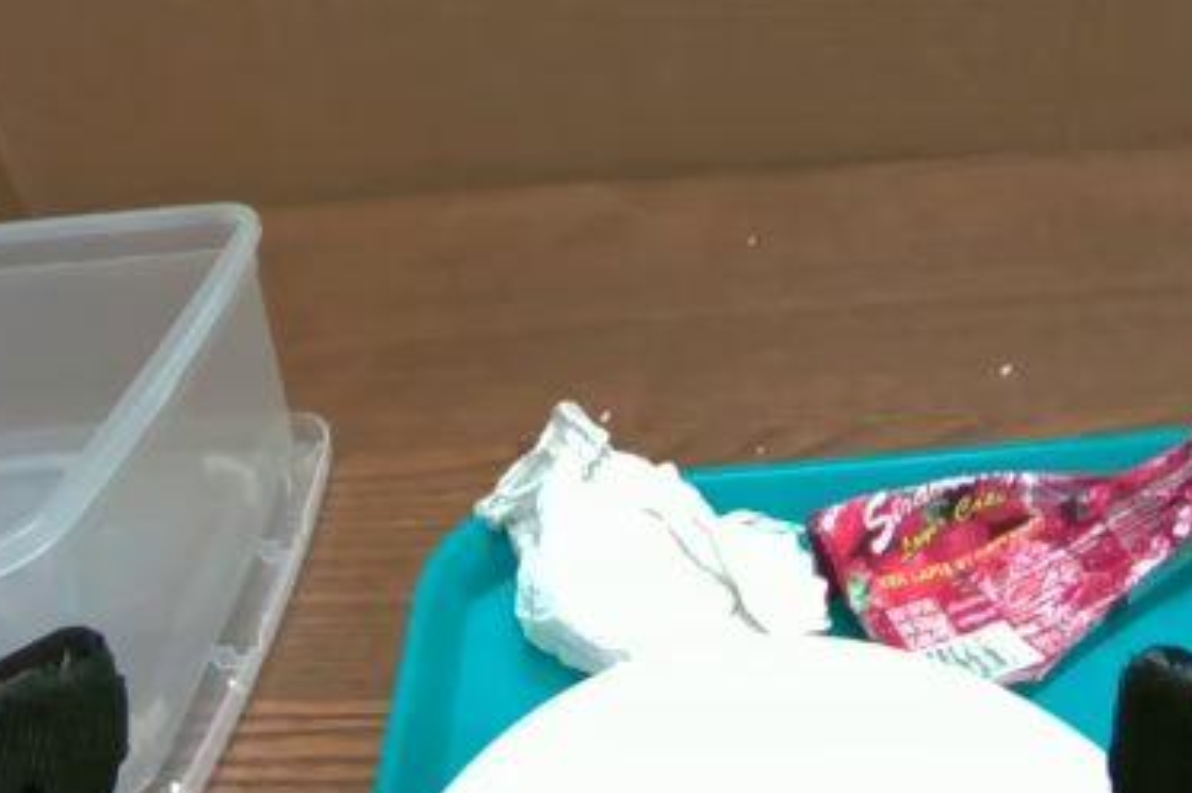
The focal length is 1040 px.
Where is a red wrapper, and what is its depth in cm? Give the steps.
Position in the image: (985, 567)
Edge pixels: (1029, 474), (1070, 648)
Apparent size = √((1070 - 1029)² + (648 - 474)²) = 179 px
True size ≈ 5.1 cm
Distance = focal length × true size / apparent size = 1040 × 5.1 / 179 = 29.6 cm
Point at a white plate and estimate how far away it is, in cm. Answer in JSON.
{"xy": [822, 746], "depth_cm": 25.7}
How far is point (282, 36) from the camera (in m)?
0.596
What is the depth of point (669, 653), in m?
0.273
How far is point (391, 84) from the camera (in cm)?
60.6
